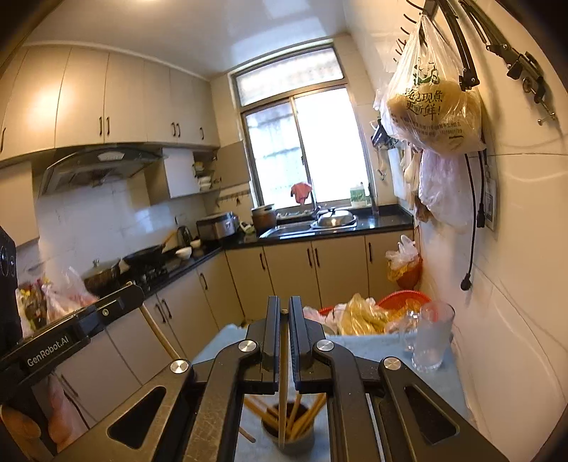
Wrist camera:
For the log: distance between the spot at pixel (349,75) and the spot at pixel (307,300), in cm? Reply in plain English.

The 3D distance between the spot at pixel (349,75) and the spot at pixel (307,300) comes to 197.5 cm.

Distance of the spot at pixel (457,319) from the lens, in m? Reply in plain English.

The spot at pixel (457,319) has a depth from the camera of 0.530 m.

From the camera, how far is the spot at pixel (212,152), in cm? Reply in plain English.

Measured from the camera, the spot at pixel (212,152) is 203.5 cm away.

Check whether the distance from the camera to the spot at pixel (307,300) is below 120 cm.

No

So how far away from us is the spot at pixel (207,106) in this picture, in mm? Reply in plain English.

The spot at pixel (207,106) lies at roughly 1799 mm from the camera.

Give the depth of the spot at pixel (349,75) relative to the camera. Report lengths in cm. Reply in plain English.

The distance from the camera to the spot at pixel (349,75) is 143.6 cm.

